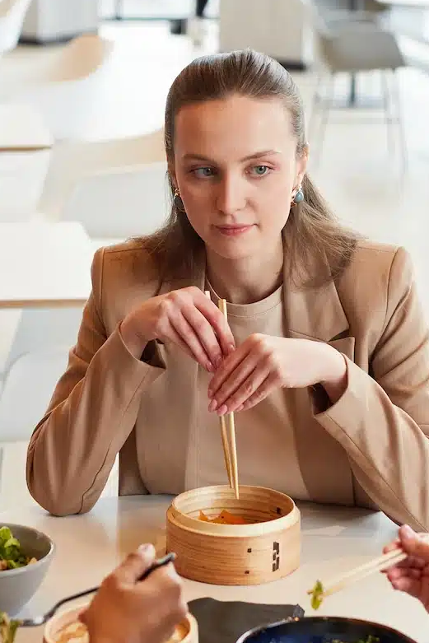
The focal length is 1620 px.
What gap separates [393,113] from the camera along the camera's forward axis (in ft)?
34.4

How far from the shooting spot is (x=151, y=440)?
2.25 metres

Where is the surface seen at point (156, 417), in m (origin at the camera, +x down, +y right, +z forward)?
(0.13, -0.08, 2.24)

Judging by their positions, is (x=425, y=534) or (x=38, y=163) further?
(x=38, y=163)

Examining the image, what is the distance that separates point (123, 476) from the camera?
229cm

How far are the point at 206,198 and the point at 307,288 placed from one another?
0.62 ft

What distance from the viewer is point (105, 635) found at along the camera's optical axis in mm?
1439

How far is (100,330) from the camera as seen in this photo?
2.32m

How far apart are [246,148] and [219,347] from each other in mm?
310

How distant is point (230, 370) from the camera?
6.59 feet

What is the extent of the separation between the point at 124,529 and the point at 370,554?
0.32 metres

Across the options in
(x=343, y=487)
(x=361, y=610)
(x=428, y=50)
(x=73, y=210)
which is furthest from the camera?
(x=428, y=50)

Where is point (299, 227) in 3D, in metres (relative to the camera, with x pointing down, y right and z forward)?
(-0.13, 0.12, 2.30)

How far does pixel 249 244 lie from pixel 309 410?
239 millimetres

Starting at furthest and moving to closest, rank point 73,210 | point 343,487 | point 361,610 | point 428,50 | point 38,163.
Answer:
point 428,50
point 38,163
point 73,210
point 343,487
point 361,610

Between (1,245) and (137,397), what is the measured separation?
152 cm

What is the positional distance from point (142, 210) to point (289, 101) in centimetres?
226

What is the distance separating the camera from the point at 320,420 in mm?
2058

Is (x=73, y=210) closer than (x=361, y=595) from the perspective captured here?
No

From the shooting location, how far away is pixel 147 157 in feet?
14.8

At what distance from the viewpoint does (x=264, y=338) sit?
199 cm

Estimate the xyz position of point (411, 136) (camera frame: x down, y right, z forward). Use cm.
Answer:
(-112, 119, 981)
